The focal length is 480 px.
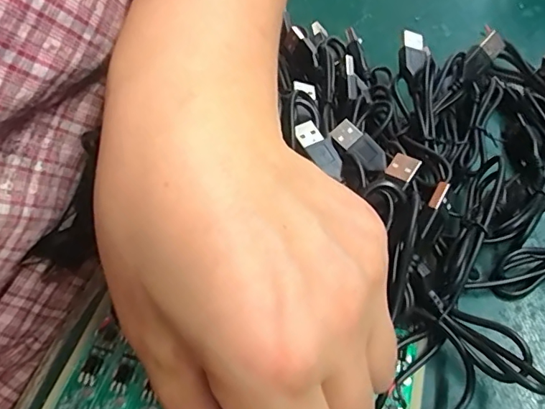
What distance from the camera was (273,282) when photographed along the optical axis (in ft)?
0.422

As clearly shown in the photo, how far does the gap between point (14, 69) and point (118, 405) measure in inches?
5.30

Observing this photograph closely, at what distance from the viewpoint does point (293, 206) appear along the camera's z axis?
0.473 feet

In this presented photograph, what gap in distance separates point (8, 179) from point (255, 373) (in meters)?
0.161

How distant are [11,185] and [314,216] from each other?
15.2 centimetres

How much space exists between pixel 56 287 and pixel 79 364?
0.094 m

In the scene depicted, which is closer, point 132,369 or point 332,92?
point 132,369

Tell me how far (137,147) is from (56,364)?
0.459ft

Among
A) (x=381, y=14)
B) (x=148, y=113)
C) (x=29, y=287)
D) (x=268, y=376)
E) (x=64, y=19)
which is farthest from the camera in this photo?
(x=381, y=14)

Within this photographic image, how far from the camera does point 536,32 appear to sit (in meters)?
0.336

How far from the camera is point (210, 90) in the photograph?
0.493 feet

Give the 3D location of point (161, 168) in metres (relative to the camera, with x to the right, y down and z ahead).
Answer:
(-0.030, -0.010, 0.134)

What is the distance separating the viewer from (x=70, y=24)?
0.197 meters

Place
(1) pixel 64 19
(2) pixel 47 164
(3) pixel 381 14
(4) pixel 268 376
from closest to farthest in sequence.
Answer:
(4) pixel 268 376
(1) pixel 64 19
(2) pixel 47 164
(3) pixel 381 14

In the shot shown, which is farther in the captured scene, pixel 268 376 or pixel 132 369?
pixel 132 369

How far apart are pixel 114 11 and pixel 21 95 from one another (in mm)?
52

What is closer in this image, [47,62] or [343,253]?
[343,253]

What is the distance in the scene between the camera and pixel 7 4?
0.175 m

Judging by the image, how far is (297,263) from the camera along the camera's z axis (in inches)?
5.25

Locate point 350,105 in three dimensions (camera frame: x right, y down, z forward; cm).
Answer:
(4.1, -5.1, 24.9)

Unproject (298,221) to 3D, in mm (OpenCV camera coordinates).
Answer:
(8, 5, 142)

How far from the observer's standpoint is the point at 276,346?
0.398 feet

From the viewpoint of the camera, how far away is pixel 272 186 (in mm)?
144
